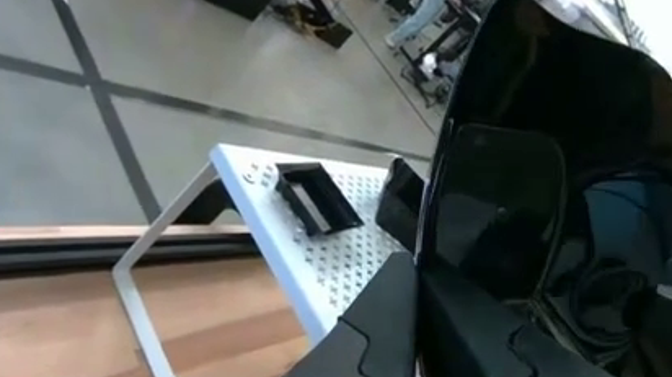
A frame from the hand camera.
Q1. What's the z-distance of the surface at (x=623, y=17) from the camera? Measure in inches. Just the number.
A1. 181.4

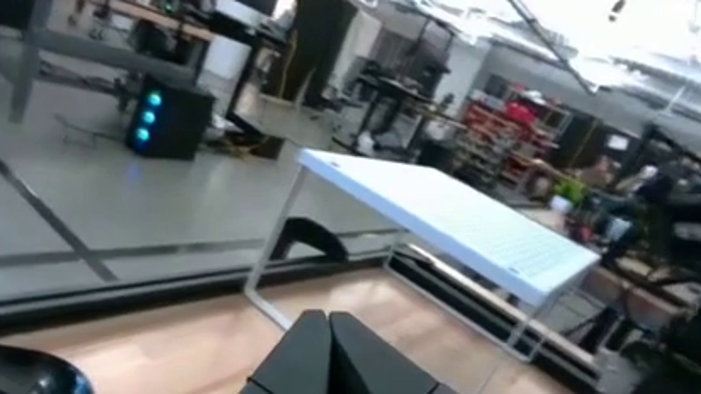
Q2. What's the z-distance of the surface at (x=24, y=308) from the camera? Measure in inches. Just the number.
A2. 13.2

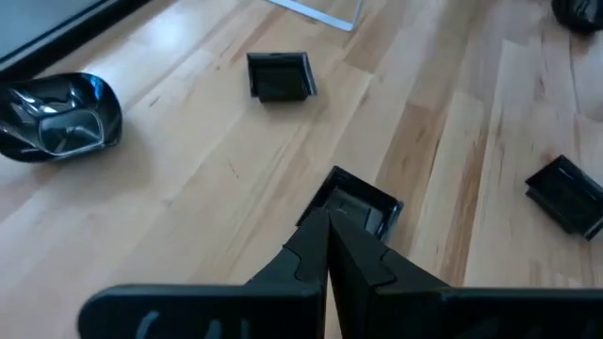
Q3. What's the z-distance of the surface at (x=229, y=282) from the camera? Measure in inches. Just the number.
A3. 8.1

